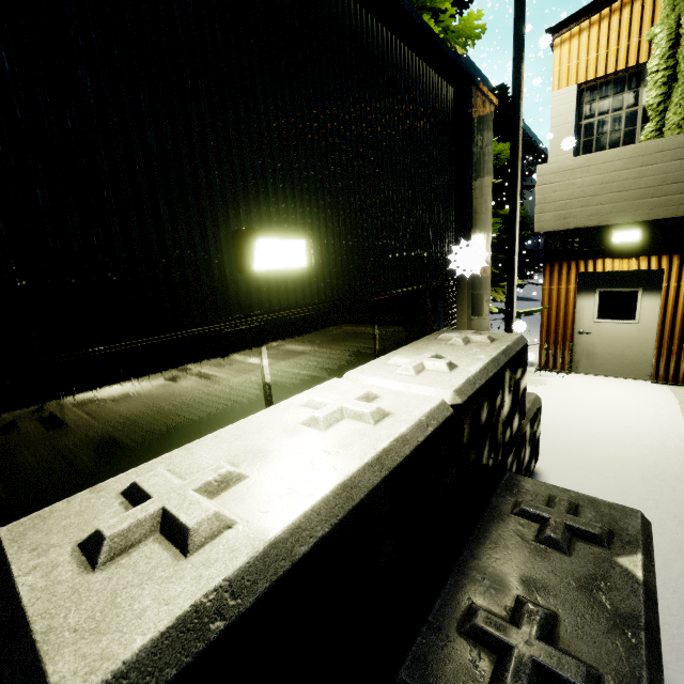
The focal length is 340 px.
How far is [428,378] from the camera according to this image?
2424 millimetres

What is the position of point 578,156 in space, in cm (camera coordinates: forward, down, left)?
(746, -405, -517)

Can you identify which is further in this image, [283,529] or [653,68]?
[653,68]

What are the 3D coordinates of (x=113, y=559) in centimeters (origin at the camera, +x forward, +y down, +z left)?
(104, 66, 69)

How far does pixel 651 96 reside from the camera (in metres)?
6.66

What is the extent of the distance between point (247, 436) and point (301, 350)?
47.1 inches

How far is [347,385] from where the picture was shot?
7.93ft

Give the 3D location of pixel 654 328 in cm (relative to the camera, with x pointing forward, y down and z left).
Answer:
(752, -29, -687)

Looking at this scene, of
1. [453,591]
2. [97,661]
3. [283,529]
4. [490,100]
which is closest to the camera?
[97,661]

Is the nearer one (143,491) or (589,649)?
(143,491)

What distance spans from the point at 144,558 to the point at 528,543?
2.23 meters

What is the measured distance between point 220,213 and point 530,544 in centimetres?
285

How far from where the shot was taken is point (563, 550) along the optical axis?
2.11 metres

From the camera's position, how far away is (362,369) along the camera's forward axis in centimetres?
277

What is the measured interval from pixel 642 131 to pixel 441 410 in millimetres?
8866

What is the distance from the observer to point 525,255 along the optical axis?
74.2ft

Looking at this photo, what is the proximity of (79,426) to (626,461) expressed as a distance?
6152mm

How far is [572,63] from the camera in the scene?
24.1 ft

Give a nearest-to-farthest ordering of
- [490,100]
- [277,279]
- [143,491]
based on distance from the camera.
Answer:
1. [143,491]
2. [277,279]
3. [490,100]

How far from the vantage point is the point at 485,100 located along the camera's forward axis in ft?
15.8

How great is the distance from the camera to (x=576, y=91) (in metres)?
7.41

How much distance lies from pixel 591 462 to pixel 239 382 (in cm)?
501

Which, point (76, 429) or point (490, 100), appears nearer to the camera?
point (76, 429)
